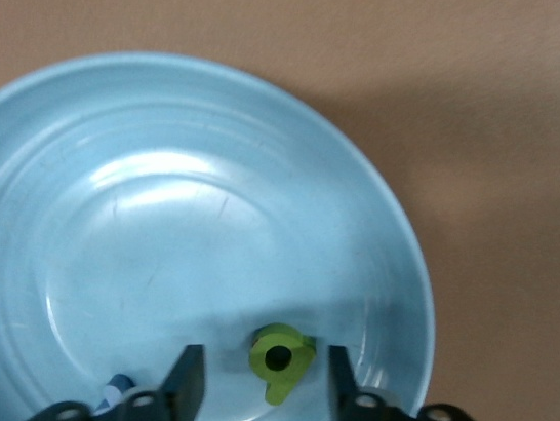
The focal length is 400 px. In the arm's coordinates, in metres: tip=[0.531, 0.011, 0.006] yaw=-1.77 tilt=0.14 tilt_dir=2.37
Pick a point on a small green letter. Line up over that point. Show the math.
Small green letter: at (281, 360)
Going straight down, the gripper lands at: (264, 380)
Gap right in the picture ~ 0.007 m
Gap up in the picture ~ 0.009 m
Picture right, in the arm's axes = (cos(yaw), sin(yaw)) = (cos(-1.77), sin(-1.77)) = (-0.198, -0.980)
Picture up, in the arm's axes = (-sin(yaw), cos(yaw)) = (0.980, -0.198)
Move = gap right * picture right + gap up * picture up = 0.007 * (-0.198, -0.980) + 0.009 * (0.980, -0.198) = (0.007, -0.009) m
New position = tip + move = (0.531, 0.011) + (0.007, -0.009) = (0.538, 0.002) m
Distance to move = sqrt(0.007**2 + (-0.009)**2) = 0.011 m
Lined up before the move (within 0.02 m)? 0.011 < 0.02, so yes
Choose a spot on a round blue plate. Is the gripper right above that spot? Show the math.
Round blue plate: at (164, 185)
Going straight down, the gripper lands at: (264, 380)
Gap right in the picture ~ -0.038 m
Gap up in the picture ~ 0.081 m
Picture right, in the arm's axes = (cos(yaw), sin(yaw)) = (cos(-1.77), sin(-1.77)) = (-0.198, -0.980)
Picture up, in the arm's axes = (-sin(yaw), cos(yaw)) = (0.980, -0.198)
Move = gap right * picture right + gap up * picture up = -0.038 * (-0.198, -0.980) + 0.081 * (0.980, -0.198) = (0.087, 0.021) m
New position = tip + move = (0.531, 0.011) + (0.087, 0.021) = (0.618, 0.032) m
Distance to move = sqrt(0.087**2 + 0.021**2) = 0.089 m
Lined up (within 0.02 m)? 0.089 >= 0.02, so no
